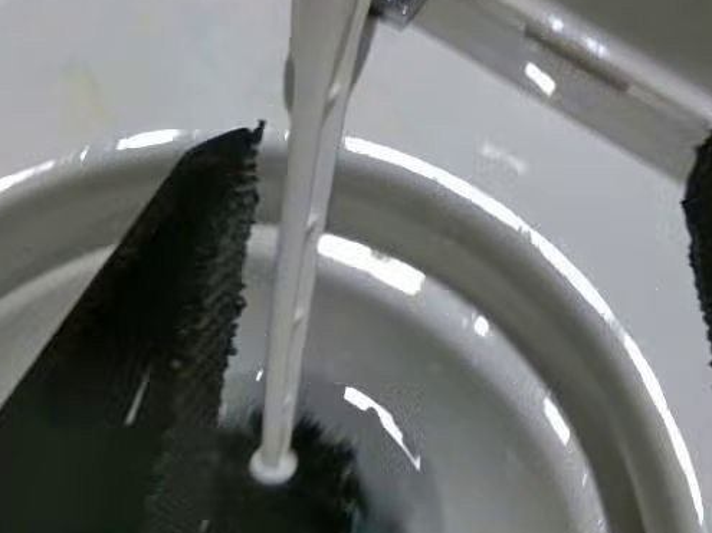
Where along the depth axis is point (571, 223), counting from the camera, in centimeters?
The range from the camera to point (571, 223) is 31.8cm.

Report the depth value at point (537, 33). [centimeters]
The depth of point (537, 33) is 30.1cm.

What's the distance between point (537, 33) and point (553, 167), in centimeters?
Measured in 3D, the distance from point (537, 33) to point (553, 167) is 4.9cm.

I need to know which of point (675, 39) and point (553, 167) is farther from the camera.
Depth comparison of point (675, 39) and point (553, 167): the farther is point (553, 167).

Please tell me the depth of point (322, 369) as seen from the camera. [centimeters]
From the lens, point (322, 369) is about 42.3cm away.

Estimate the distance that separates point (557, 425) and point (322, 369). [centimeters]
In the real scene, point (557, 425) and point (322, 369) are separated by 11.2cm, point to point.

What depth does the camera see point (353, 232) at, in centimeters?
From the lens, point (353, 232) is about 36.3cm away.

